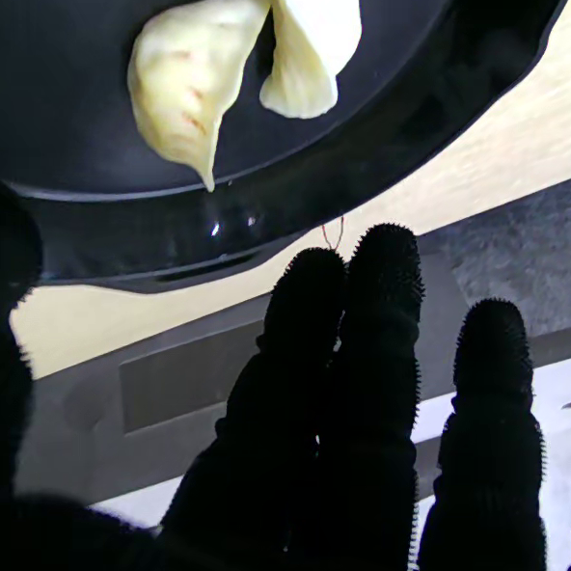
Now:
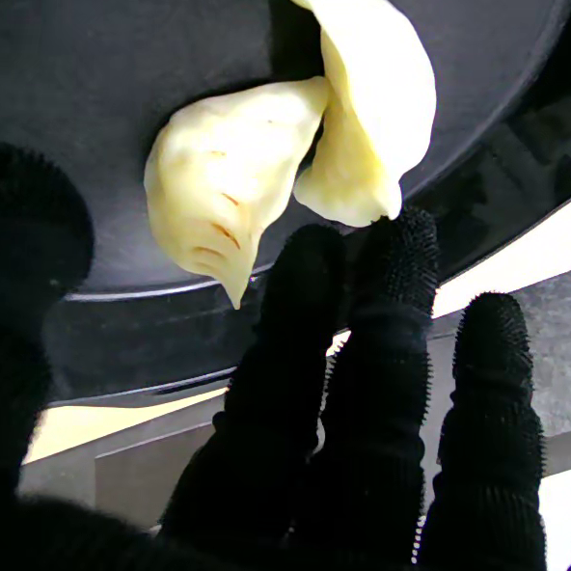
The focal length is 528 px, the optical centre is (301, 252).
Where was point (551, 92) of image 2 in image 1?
out of view
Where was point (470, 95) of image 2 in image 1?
[403, 2]
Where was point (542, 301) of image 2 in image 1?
[526, 218]
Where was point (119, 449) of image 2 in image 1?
[140, 356]
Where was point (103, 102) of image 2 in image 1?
[85, 13]
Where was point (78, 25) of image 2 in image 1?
out of view
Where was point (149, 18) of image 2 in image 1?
out of view
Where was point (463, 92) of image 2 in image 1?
out of view
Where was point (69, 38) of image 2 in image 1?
out of view
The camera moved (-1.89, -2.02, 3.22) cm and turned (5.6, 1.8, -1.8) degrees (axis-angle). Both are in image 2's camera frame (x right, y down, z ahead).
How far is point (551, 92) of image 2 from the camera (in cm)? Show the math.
Same point in image 1: out of view, so can't triangulate
Estimated depth ≈ 16.0 cm
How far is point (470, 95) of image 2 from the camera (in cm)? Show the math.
Same point in image 1: (403, 2)
Lens distortion: small
With the camera's turn undone = (403, 2) rotated by (-5.6, -1.8, 1.8) degrees = (389, 67)
Parallax in x = 389 − 470 = -81 px
Pixels from centre = 389 − 301 = 88 px
Depth = (focal length × move right − pixels from centre × move ahead) / parallax = (528 × (-1.89) − 88 × 3.22) / (-81) = (-997.92 − 283.36) / (-81) = -1281.28 / (-81) = 15.8 cm
